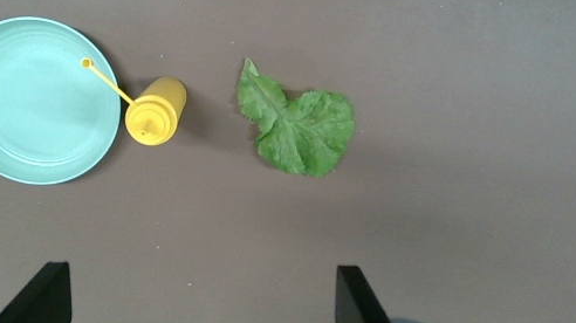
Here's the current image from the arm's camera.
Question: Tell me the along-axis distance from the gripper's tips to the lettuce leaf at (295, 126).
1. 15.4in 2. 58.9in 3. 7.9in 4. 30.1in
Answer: 1. 15.4in

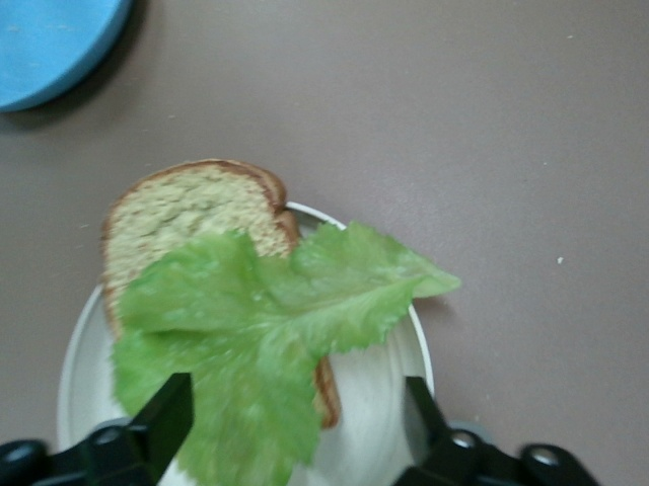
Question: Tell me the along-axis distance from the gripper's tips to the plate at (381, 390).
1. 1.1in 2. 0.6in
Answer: 1. 1.1in

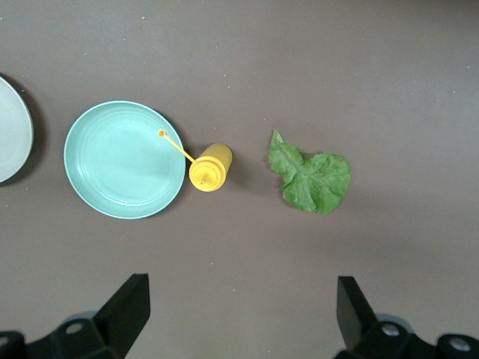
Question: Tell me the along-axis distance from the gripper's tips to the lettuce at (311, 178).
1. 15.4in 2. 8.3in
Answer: 1. 15.4in

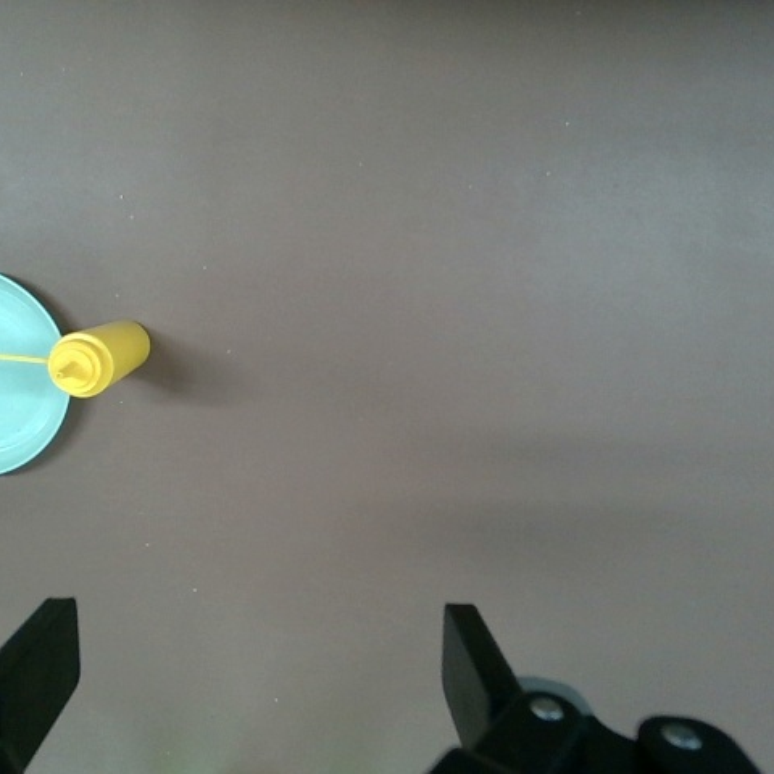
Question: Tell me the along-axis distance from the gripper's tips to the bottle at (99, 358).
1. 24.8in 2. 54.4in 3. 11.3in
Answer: 3. 11.3in

